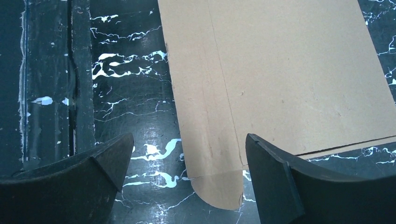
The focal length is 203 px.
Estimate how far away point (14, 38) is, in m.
0.310
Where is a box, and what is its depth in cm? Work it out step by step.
Pixel: (290, 70)
Edge pixels: (176, 108), (382, 71)
Size in pixels = sqrt((382 - 176)^2 + (108 - 71)^2) = 209 px
True size: about 24.0 cm
Depth = focal length * true size / size in pixels = 203 * 24.0 / 209 = 23.3 cm
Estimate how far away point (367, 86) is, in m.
0.227
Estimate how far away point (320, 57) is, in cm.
23.4
